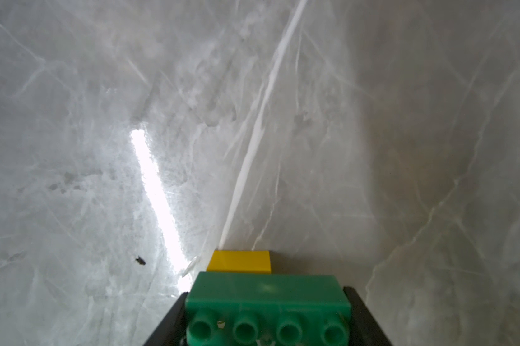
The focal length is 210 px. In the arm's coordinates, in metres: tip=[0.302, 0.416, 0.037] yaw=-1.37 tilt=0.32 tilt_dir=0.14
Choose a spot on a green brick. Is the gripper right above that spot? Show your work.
Green brick: at (268, 300)
Going straight down, the gripper lands at: (254, 304)
Gap right in the picture ≈ 0.005 m
Gap up in the picture ≈ 0.013 m
Picture right, in the arm's axes = (cos(yaw), sin(yaw)) = (cos(-1.37), sin(-1.37)) = (0.199, -0.980)
Picture up, in the arm's axes = (-sin(yaw), cos(yaw)) = (0.980, 0.199)
Move = gap right × picture right + gap up × picture up = 0.005 × (0.199, -0.980) + 0.013 × (0.980, 0.199) = (0.014, -0.002) m
New position = tip + move = (0.302, 0.416) + (0.014, -0.002) = (0.316, 0.414) m
Distance to move = √(0.014² + (-0.002)²) = 0.014 m
Lined up (within 0.02 m)? 0.014 < 0.02, so yes
